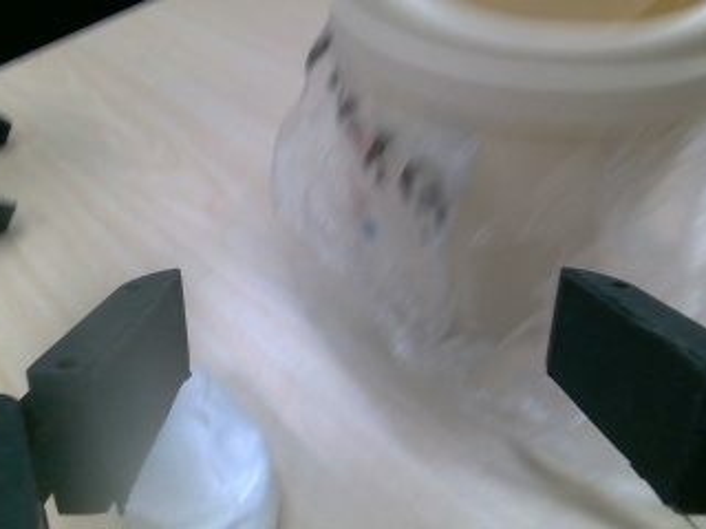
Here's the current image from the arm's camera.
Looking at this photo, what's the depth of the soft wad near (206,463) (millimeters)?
Close to 173 mm.
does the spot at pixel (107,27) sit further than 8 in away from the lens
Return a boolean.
True
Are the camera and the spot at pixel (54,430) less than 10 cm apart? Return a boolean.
True
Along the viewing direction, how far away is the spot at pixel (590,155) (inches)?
Somewhere near 5.3 in.
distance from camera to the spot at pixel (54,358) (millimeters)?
Its depth is about 64 mm.
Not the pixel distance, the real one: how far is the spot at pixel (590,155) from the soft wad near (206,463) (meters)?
approx 0.162 m
